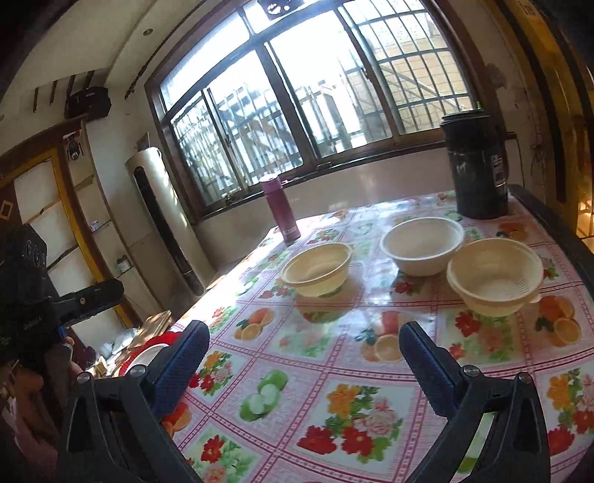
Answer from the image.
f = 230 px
Please report the distance between the lens and the point at (239, 74). Answer in cm. Return JSON.
Answer:
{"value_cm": 133}
What's the depth to the point at (388, 318) in cm? Return JSON.
Answer:
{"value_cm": 30}
How far back from the lens is the point at (196, 138) in cm? Return JSON.
Answer:
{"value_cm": 178}
Find which of the point at (228, 247) and the point at (314, 159) lies farther from the camera. Return JSON.
Answer:
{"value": "point at (228, 247)"}
how far apart the point at (196, 138) and the point at (215, 406)
Answer in cm. Return JSON.
Answer:
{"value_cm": 220}
Measure how much further back the point at (161, 257) is relative to the point at (215, 406). Answer in cm. Return JSON.
Answer:
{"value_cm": 169}
Straight-line distance, the point at (388, 318) to the point at (161, 257) in cm? Return JSON.
Answer:
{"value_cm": 223}
